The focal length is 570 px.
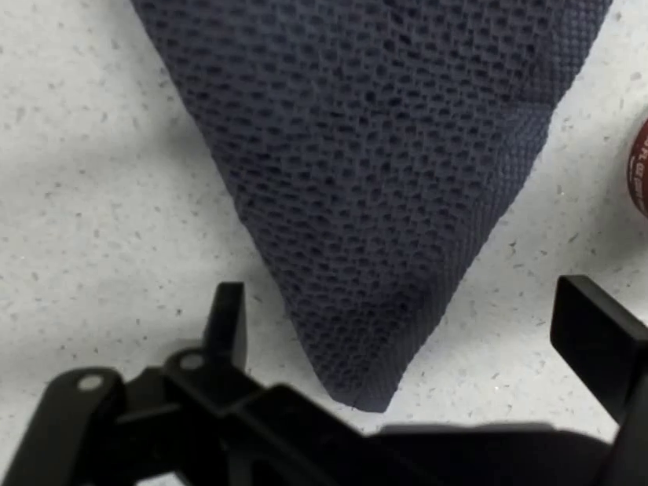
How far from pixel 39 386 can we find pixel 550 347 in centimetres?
20.6

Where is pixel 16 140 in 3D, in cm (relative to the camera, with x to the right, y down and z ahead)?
(-9.7, -3.2, 17.6)

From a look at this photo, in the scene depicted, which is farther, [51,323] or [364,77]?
[51,323]

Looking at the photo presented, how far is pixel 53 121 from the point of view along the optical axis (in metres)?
0.175

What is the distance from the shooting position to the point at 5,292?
0.654 feet

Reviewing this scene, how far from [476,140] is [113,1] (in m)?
0.116

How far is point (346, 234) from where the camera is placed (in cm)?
17.6

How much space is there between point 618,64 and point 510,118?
0.040 meters

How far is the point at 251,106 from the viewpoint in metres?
0.154

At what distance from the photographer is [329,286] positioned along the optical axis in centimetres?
18.5

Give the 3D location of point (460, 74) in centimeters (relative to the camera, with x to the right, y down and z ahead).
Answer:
(4.1, -5.1, 17.5)

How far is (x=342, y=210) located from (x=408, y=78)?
4.3 cm

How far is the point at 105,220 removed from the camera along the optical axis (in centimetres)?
19.2

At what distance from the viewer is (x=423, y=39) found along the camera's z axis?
0.540 ft

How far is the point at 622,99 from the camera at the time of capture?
0.647ft

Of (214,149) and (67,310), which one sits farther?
(67,310)

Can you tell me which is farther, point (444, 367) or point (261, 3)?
point (444, 367)
